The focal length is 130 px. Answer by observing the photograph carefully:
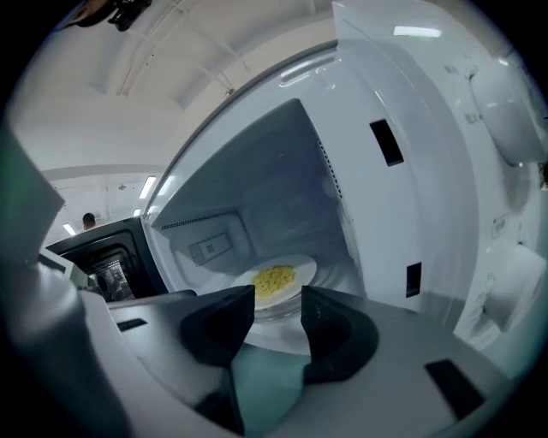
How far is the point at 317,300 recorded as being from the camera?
0.070 metres

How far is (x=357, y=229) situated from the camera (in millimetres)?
63

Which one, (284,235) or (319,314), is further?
(284,235)

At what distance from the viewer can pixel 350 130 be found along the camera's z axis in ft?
0.170

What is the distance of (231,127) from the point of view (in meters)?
0.076

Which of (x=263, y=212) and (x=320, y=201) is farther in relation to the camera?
(x=263, y=212)

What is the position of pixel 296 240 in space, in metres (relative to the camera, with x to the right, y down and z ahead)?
(0.061, 0.059, 0.371)

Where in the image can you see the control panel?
(505, 170)

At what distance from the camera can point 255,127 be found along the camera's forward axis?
7.4cm

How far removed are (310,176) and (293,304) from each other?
0.277 metres

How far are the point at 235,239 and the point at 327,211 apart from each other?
28.1 centimetres

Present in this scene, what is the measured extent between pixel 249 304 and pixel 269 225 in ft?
1.027

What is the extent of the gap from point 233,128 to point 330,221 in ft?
0.991

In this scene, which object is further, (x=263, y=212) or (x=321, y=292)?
(x=263, y=212)

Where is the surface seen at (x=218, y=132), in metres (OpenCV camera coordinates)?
(-0.042, -0.066, 0.081)

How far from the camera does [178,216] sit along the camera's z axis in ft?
0.698

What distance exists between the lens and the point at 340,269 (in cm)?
18.2

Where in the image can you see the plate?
[300,273]

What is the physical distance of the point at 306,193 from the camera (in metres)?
0.326
